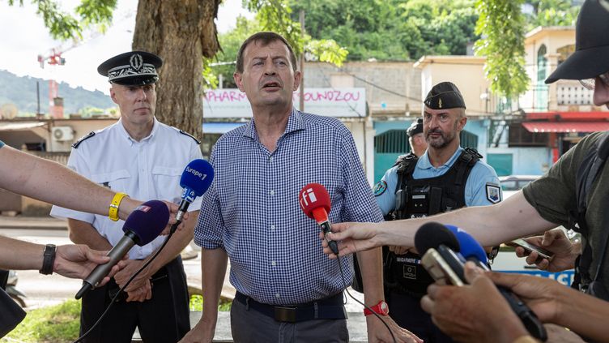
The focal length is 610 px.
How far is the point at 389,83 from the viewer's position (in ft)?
97.0

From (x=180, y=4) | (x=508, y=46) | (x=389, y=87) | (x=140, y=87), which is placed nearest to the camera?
(x=140, y=87)

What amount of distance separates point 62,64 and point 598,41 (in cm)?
646

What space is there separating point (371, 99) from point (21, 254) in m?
27.4

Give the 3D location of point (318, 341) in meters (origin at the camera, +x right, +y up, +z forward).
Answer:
(0.07, -0.87, 3.11)

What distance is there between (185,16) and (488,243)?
408 cm

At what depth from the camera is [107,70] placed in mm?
3854

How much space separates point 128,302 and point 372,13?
37208 millimetres

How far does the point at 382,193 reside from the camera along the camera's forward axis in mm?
4312

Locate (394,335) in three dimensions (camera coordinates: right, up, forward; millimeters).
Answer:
(458, -829, 3068)

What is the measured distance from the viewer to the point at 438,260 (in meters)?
1.54

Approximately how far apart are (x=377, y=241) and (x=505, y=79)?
606cm

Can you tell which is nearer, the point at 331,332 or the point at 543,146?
the point at 331,332

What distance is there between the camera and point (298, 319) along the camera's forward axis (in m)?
3.11

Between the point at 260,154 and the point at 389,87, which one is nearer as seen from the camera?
the point at 260,154

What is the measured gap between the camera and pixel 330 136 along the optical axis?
3.24 metres

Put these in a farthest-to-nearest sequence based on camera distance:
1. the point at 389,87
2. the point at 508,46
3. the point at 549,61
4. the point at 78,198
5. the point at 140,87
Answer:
the point at 389,87 → the point at 549,61 → the point at 508,46 → the point at 140,87 → the point at 78,198

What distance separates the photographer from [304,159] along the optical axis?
319cm

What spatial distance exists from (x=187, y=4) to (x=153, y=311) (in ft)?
10.5

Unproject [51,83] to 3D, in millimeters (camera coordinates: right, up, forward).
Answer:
(-11686, 4076, 27953)

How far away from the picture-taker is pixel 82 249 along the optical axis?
2592 mm

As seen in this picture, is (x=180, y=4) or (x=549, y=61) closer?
(x=180, y=4)

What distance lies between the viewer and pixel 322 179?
10.3 ft
